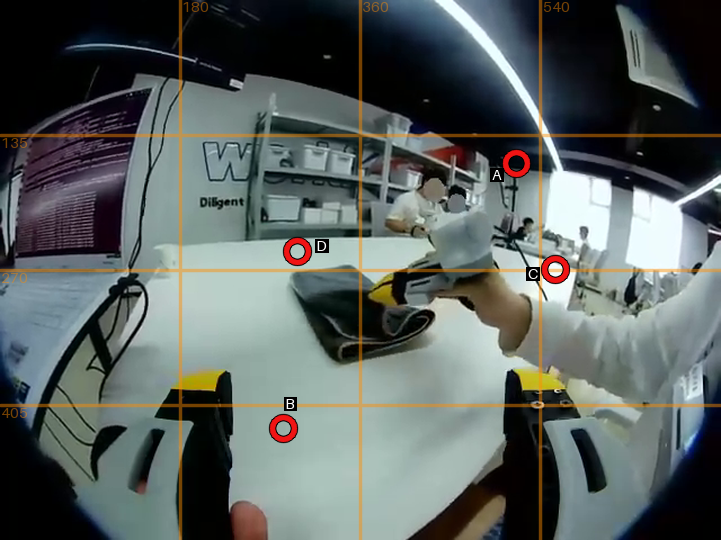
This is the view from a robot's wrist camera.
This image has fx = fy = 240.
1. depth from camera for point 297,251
96.3 cm.
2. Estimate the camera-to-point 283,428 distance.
18.9 cm.
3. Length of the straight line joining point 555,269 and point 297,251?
160.1 cm.
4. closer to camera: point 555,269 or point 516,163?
Point 555,269.
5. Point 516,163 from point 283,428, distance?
699.7 cm.
